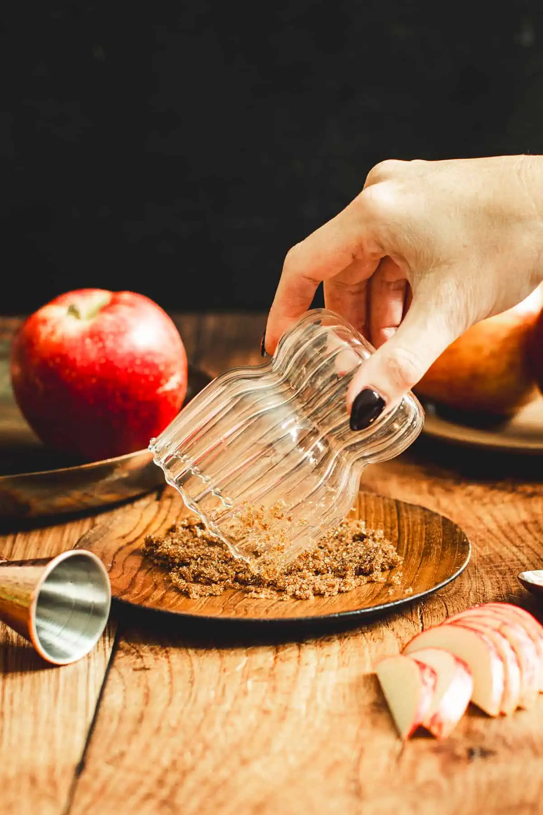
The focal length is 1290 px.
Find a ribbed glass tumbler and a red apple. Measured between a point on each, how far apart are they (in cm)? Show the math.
Ribbed glass tumbler: pixel (282, 443), depth ≈ 54.3 cm
Red apple: pixel (98, 371), depth ≈ 65.8 cm
Offset in the image plane ≈ 9.8 cm
Depth offset = 65.8 - 54.3 = 11.5 cm
Straight-line distance = √(offset in the image plane² + depth offset²) = √(9.8² + 11.5²) = 15.1 cm
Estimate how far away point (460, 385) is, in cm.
70.7
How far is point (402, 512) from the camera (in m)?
0.61
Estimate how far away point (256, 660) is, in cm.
51.1
